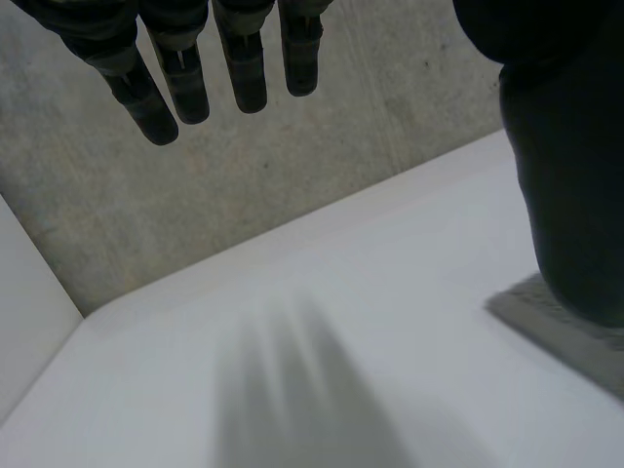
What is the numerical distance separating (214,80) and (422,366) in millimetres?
496

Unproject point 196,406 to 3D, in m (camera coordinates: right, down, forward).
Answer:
(-0.087, 0.127, 0.285)

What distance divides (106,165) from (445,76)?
55.3cm

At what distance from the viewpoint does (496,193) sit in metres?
0.439

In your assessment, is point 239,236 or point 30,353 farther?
point 239,236

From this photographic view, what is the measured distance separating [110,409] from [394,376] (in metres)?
0.246

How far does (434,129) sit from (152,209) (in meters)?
0.481

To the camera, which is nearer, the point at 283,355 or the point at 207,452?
the point at 207,452

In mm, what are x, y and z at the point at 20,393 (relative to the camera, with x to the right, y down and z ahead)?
(-309, 166, 402)

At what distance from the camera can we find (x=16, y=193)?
21.24 inches

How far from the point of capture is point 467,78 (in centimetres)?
64.5

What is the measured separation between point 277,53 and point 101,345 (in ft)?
1.523

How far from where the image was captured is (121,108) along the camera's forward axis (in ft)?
1.778

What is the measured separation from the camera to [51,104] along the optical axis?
523 mm

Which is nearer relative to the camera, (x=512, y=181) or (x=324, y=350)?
(x=324, y=350)

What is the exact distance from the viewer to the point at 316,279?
40.2 centimetres

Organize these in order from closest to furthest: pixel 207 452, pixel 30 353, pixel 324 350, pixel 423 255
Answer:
pixel 207 452
pixel 324 350
pixel 423 255
pixel 30 353

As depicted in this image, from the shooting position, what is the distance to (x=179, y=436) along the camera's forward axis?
261 mm

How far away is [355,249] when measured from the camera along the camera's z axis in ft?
1.439

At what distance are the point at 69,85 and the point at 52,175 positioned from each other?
12.8cm

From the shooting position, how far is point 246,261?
0.536 metres

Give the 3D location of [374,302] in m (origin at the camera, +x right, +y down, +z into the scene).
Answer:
(0.052, 0.055, 0.322)

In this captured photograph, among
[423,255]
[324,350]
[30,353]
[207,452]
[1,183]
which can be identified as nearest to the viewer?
[207,452]
